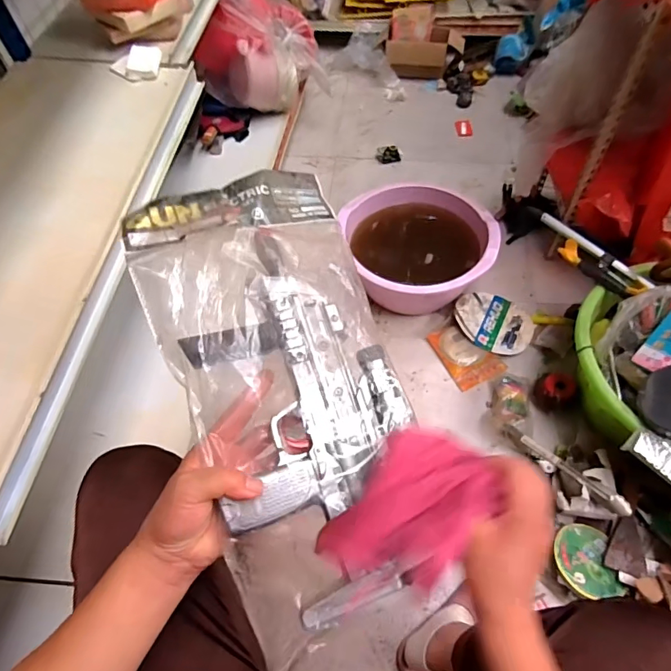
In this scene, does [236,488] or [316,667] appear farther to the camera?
[316,667]

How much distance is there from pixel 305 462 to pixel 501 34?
6.740 ft

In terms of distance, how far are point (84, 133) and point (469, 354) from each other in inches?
35.53

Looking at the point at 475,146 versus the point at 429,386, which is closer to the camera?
the point at 429,386

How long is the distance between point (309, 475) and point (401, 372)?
2.408 feet

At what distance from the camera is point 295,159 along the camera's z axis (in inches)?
61.97

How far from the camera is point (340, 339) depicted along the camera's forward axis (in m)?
0.404

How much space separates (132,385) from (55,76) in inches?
25.13

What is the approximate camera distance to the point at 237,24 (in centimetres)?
142.7

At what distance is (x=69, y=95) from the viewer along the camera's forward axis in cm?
92.2

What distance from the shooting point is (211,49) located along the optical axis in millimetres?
1425

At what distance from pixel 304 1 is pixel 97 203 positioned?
1.601 m

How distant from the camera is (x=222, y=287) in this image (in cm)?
39.3

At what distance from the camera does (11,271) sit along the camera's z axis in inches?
27.56

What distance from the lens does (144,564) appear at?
33.5 centimetres

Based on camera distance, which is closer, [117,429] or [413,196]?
[117,429]

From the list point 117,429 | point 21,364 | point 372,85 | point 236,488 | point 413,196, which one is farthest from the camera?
point 372,85

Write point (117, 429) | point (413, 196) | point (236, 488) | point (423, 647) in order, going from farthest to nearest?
point (413, 196) → point (117, 429) → point (423, 647) → point (236, 488)

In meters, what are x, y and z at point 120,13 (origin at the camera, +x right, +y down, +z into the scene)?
(-0.421, -0.631, 0.956)

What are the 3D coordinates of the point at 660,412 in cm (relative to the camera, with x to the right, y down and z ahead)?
(58.2, 13.9, 76.9)

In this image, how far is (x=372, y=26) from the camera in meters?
1.903

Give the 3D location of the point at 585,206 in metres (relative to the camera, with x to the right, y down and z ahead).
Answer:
(0.613, -0.312, 1.091)

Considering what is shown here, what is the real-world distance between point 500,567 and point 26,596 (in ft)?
2.690
